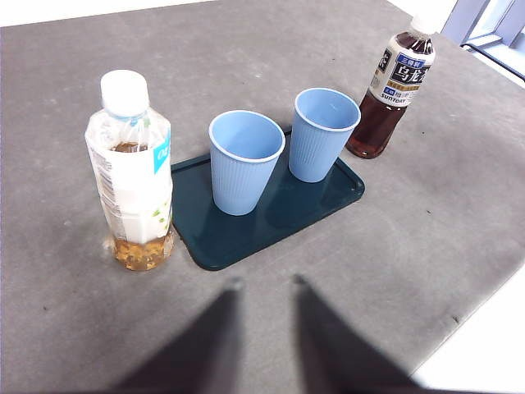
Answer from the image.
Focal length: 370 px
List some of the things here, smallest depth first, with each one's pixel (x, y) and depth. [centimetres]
- clear plastic bottle: [128, 142], 27.3 cm
- dark green tray: [216, 240], 43.5 cm
- light blue cup: [246, 146], 45.0 cm
- dark brown tea bottle: [404, 65], 45.2 cm
- light blue cup: [325, 119], 50.3 cm

